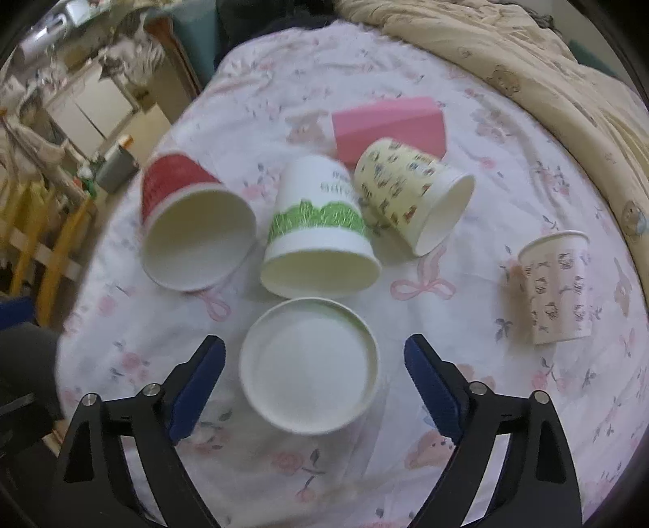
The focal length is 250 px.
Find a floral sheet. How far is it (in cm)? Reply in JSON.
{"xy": [267, 107], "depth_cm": 27.8}
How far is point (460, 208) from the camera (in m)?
0.165
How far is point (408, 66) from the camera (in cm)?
29.9
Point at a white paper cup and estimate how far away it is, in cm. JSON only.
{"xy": [319, 252], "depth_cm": 11.9}
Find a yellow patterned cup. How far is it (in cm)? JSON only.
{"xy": [422, 195], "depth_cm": 13.3}
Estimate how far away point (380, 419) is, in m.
0.136
